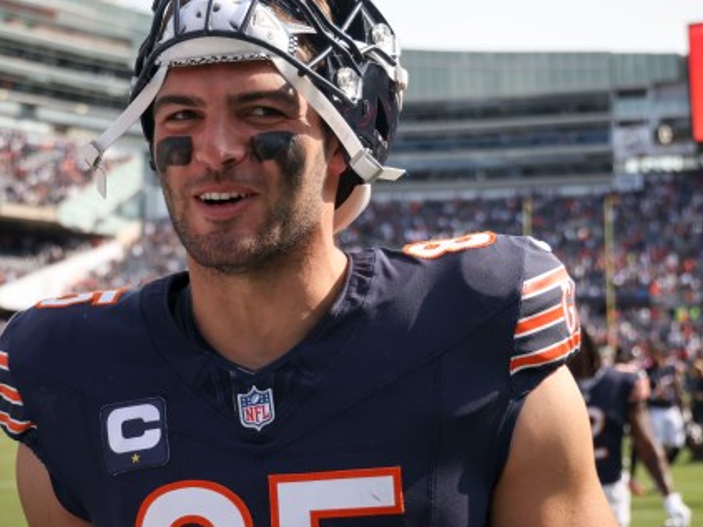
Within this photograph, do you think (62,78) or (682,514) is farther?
(62,78)

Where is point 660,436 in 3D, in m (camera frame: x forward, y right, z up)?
(13.46, 3.87, -2.16)

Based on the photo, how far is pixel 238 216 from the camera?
172 cm

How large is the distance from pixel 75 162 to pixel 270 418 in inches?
1851

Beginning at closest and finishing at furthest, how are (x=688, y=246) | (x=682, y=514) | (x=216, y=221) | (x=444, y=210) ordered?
(x=216, y=221)
(x=682, y=514)
(x=688, y=246)
(x=444, y=210)

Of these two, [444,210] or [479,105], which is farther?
[479,105]

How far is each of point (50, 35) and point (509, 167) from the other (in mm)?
24235

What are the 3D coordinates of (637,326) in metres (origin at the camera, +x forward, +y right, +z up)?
(34.38, 9.15, -2.02)

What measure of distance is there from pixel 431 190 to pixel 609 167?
8.96m

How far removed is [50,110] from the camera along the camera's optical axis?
53.9 meters

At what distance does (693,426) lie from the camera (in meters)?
16.8

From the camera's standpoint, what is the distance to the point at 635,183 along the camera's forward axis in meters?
49.1

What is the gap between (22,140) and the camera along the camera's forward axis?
46880mm

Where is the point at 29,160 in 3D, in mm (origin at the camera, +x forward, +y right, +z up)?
(45609, -13697, 4379)

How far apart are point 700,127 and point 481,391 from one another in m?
36.8

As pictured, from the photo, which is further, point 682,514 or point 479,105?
point 479,105

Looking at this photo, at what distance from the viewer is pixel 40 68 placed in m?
53.4

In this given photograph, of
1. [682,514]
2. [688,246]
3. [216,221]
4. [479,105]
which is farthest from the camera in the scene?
[479,105]

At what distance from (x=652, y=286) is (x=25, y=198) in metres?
24.3

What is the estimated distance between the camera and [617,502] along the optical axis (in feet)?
21.0

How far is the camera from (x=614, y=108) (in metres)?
53.0

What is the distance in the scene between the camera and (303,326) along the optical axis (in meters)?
1.86

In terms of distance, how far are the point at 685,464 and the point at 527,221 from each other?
2375 centimetres
